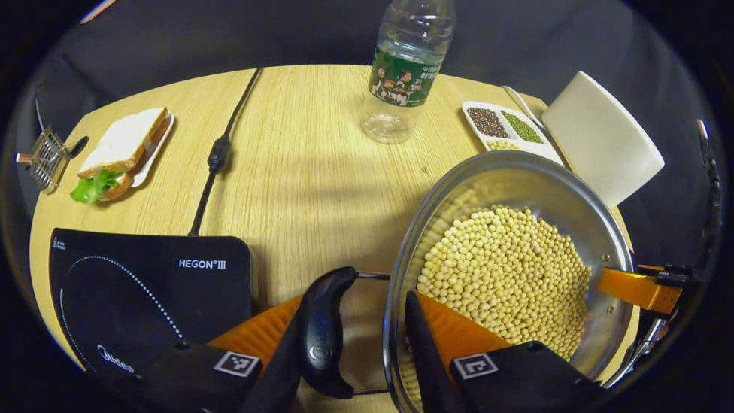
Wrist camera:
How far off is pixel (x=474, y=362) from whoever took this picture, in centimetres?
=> Approximately 6.3 centimetres.
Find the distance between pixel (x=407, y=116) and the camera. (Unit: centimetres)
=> Approximately 22.1 centimetres.
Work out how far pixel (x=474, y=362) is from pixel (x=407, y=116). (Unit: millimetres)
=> 229 millimetres
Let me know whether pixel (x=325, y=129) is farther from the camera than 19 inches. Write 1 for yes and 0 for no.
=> 0
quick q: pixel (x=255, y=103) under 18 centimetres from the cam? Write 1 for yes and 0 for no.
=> 0
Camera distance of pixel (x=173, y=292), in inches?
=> Estimated at 3.9 inches.
